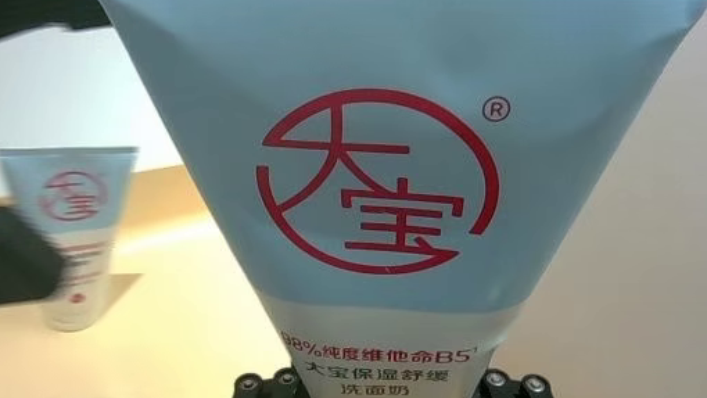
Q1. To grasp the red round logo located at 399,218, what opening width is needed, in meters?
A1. 0.037 m.

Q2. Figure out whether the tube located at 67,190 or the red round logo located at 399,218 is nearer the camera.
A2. The red round logo.

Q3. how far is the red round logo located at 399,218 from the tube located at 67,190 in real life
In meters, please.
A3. 0.319 m.

